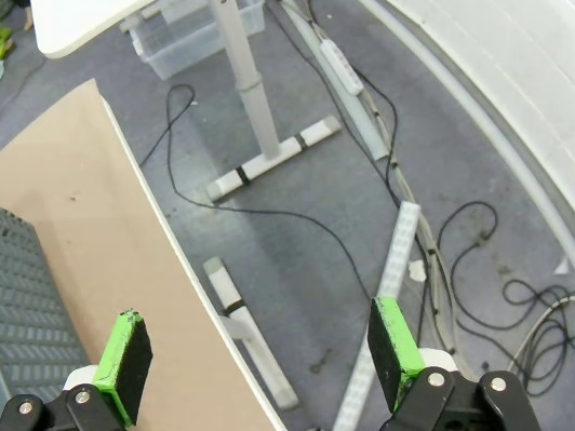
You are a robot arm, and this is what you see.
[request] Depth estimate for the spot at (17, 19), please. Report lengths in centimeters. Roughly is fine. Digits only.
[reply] 188
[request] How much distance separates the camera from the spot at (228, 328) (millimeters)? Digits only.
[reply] 1088
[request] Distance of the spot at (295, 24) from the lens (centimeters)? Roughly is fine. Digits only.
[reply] 152
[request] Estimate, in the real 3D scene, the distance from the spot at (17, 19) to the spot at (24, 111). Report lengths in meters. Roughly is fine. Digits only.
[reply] 0.92
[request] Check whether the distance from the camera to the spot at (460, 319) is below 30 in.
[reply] No.
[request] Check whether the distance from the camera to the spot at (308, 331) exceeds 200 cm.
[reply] No.
